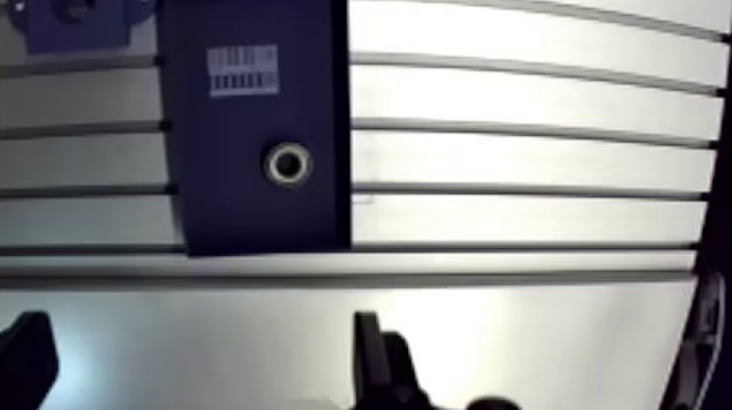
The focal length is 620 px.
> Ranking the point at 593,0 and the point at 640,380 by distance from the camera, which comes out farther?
point at 640,380
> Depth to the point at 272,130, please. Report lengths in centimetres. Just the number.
45.5
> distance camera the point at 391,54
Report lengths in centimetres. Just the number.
45.6
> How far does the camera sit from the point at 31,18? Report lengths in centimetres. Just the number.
38.4
